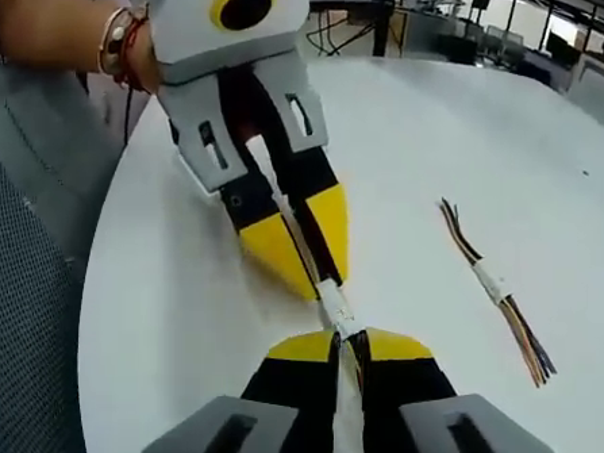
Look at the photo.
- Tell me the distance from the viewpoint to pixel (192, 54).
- 0.105 m
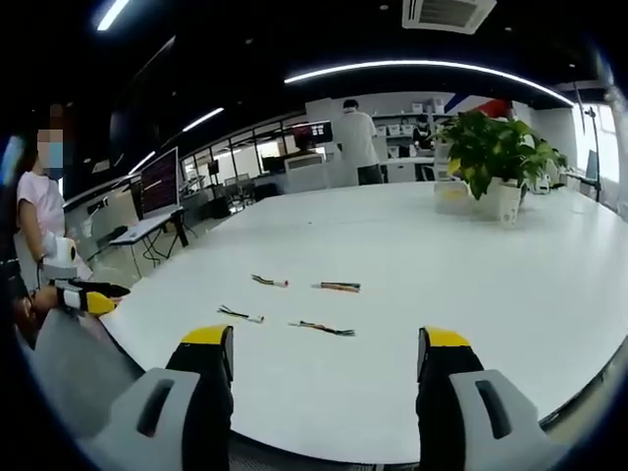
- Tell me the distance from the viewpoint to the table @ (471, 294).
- 0.247 m
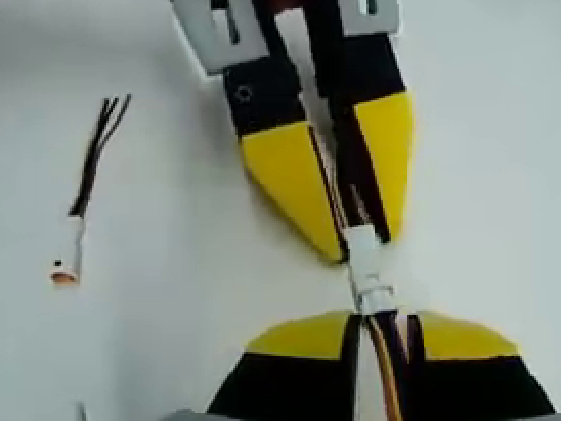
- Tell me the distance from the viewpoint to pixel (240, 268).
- 0.150 m
